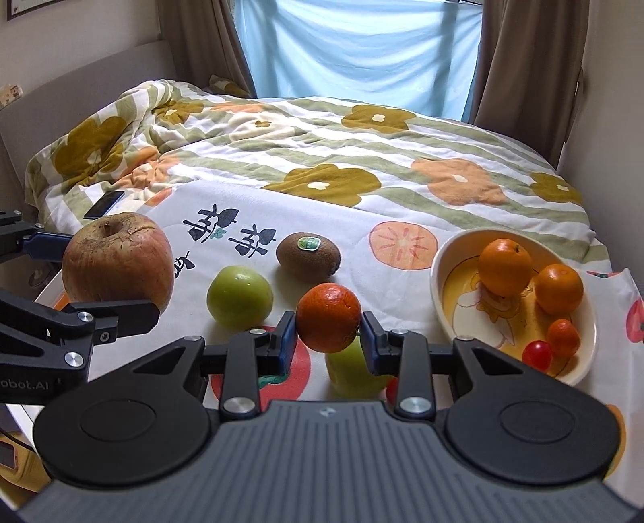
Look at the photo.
Of the small mandarin and the bowl, the camera is closer to the small mandarin.
Of the cloth and the red tomato, the camera is closer to the red tomato.
Of the kiwi and the quilt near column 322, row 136, the camera is closer to the kiwi.
The real-world width of the kiwi is close to 0.060 m.
